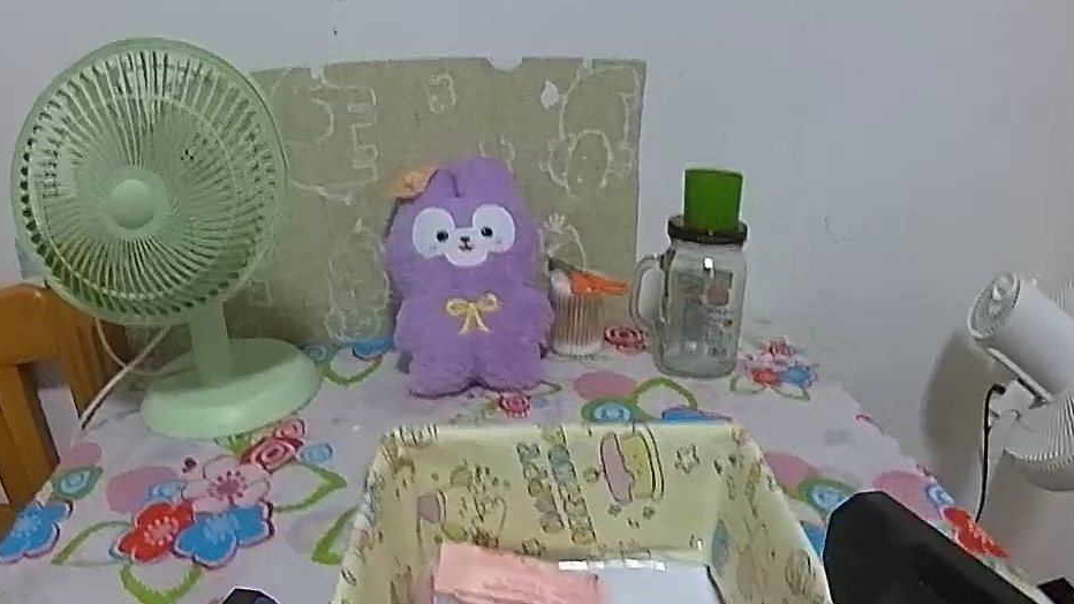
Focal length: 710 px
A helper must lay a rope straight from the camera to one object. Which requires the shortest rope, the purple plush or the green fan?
the green fan
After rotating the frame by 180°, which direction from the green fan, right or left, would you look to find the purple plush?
left
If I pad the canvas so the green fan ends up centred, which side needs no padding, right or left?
right
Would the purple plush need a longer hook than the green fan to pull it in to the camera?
yes
